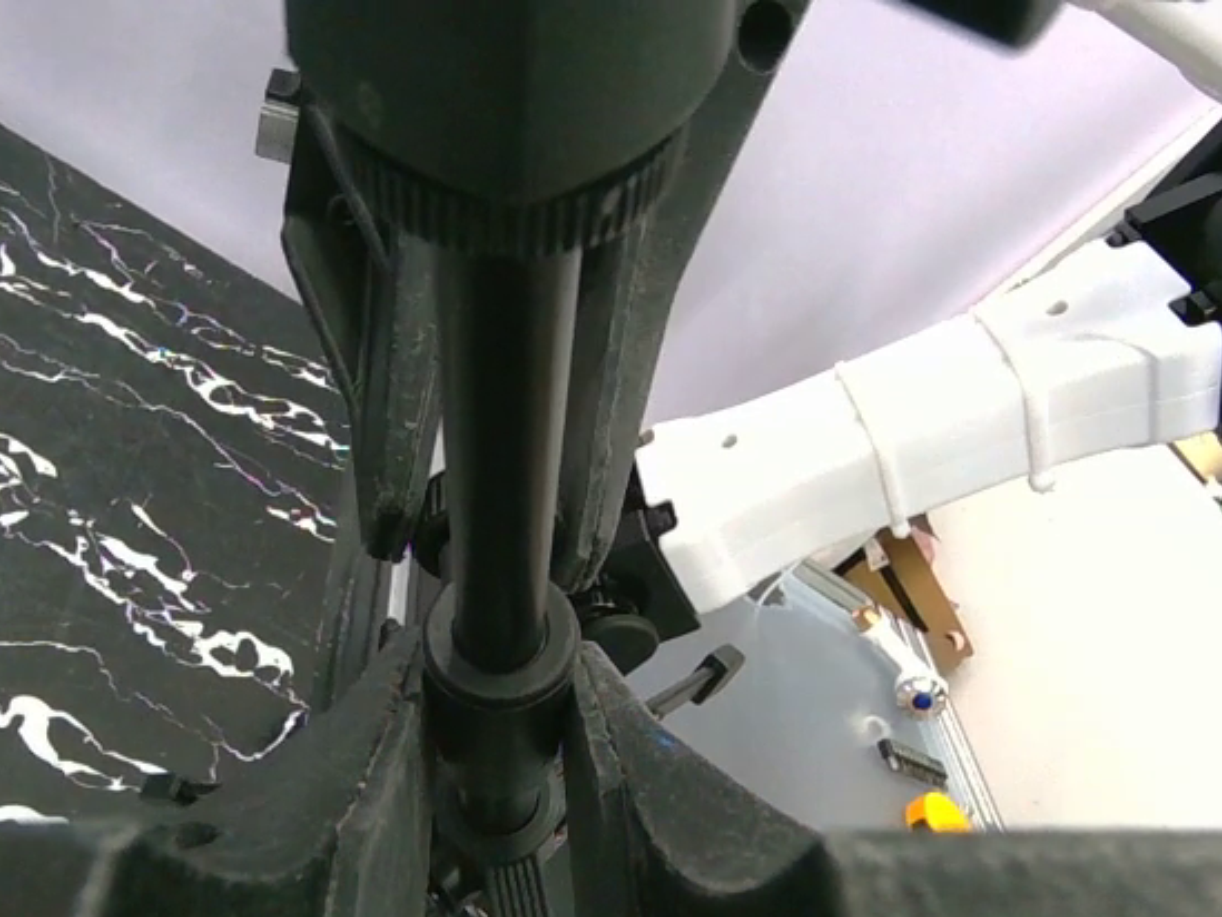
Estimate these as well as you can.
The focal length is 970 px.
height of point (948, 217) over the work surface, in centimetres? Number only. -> 27.4
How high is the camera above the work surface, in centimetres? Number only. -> 30.9
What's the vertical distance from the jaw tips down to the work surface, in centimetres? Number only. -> 21.7
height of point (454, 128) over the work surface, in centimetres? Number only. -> 28.9
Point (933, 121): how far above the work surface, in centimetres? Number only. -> 30.5
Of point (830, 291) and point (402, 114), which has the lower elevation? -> point (830, 291)
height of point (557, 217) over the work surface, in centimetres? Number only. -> 28.8
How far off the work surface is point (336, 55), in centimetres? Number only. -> 28.8
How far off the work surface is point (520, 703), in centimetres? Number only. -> 23.4
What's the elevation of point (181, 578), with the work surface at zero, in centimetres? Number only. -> 0.0
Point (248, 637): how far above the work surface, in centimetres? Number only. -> 0.0
